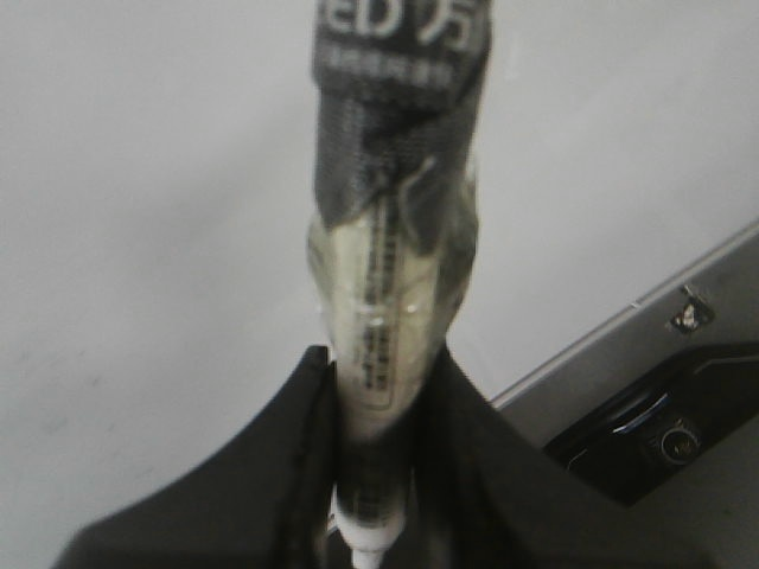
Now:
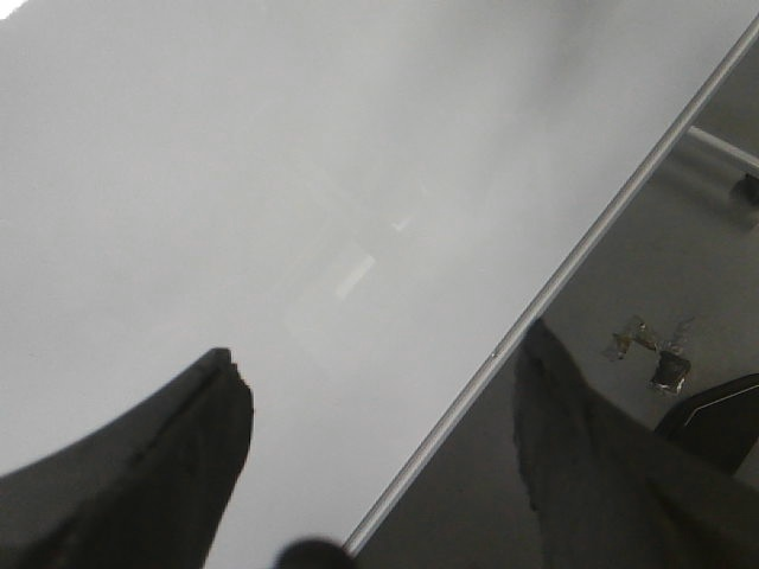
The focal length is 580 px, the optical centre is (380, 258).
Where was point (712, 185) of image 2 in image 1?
out of view
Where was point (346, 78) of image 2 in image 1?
out of view
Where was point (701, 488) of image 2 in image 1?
on the gripper
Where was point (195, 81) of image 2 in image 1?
out of view
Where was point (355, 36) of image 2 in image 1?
out of view
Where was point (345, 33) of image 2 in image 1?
out of view
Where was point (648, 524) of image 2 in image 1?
on the gripper
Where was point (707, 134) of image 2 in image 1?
out of view
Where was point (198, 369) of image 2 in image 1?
on the gripper
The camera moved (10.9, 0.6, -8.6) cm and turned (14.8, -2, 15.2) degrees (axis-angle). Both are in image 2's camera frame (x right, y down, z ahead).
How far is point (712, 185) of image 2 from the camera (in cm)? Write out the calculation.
Same point in image 1: out of view, so can't triangulate
Estimated depth ~ 115.8 cm
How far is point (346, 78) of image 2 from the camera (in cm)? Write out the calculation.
Same point in image 1: out of view, so can't triangulate
Estimated depth ~ 32.3 cm
